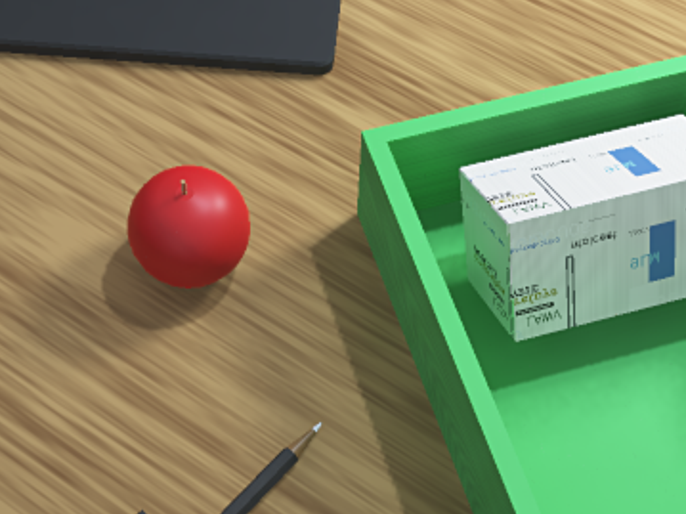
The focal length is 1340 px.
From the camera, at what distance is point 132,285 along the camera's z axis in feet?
2.46

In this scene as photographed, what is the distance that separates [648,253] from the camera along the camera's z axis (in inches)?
27.30

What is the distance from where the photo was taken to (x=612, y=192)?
2.221 ft

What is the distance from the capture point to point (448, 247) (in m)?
0.77

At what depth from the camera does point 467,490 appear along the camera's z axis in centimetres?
68.0

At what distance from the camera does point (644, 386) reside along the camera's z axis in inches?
28.33

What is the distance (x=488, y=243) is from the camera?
2.297 ft

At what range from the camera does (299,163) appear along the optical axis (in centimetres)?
80.1
